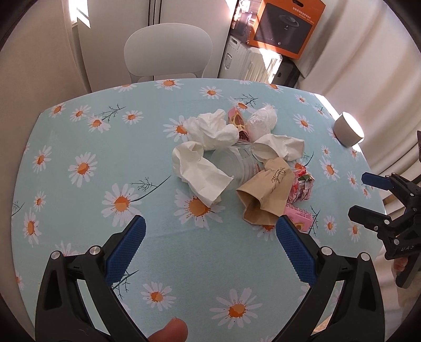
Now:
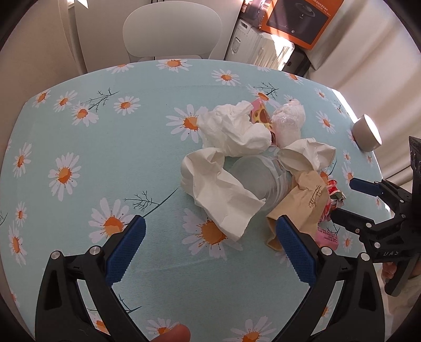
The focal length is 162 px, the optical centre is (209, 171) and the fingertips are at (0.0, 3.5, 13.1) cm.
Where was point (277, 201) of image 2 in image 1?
[245, 178]
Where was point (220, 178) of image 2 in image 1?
[199, 163]
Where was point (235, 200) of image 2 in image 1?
[211, 177]
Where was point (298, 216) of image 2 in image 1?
[260, 188]
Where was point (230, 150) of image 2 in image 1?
[208, 144]
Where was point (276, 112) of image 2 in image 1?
[250, 117]
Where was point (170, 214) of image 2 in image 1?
[165, 193]
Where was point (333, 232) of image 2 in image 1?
[307, 211]
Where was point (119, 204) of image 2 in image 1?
[127, 187]
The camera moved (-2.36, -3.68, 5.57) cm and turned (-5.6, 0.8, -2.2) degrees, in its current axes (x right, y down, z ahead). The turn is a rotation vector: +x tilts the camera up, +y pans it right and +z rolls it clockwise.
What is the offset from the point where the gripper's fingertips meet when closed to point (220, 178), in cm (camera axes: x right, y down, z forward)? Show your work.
Match in image 1: (199, 163)
Lens distortion: small
With the camera's turn undone = (199, 163) rotated by (5.6, -0.8, 2.2) degrees = (197, 147)
Parallax in y = 147 - 178 = -31 px
Pixels from centre = 147 - 171 = -24 px
Depth = (focal length * move down - pixels from centre * move ahead) / parallax = (162 * (-3.68) - (-24) * 5.57) / (-31) = (-596.16 - (-133.68)) / (-31) = -462.48 / (-31) = 14.9 cm
Right of the camera = (x - centre x) * depth / focal length = (220 - 209) * 14.9 / 162 = 1.0 cm
Down from the camera = (y - centre y) * depth / focal length = (178 - 171) * 14.9 / 162 = 0.6 cm
From the fingertips = (right, down, depth) - fingertips = (1.0, 0.6, 14.9) - (0.0, 3.5, 13.1) = (1.0, -2.9, 1.8) cm
Between the fingers? no
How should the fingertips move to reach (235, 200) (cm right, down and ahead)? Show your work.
Match in image 1: (211, 177)
Lens distortion: small
With the camera's turn undone = (211, 177) rotated by (5.6, -0.8, 2.2) degrees = (209, 161)
Parallax in y = 161 - 200 = -39 px
Pixels from centre = 161 - 171 = -10 px
Depth = (focal length * move down - pixels from centre * move ahead) / parallax = (162 * (-3.68) - (-10) * 5.57) / (-39) = (-596.16 - (-55.7)) / (-39) = -540.46 / (-39) = 13.9 cm
Right of the camera = (x - centre x) * depth / focal length = (235 - 209) * 13.9 / 162 = 2.2 cm
Down from the camera = (y - centre y) * depth / focal length = (200 - 171) * 13.9 / 162 = 2.5 cm
From the fingertips = (right, down, depth) - fingertips = (2.2, 2.5, 13.9) - (0.0, 3.5, 13.1) = (2.2, -1.0, 0.8) cm
Between the fingers? maybe
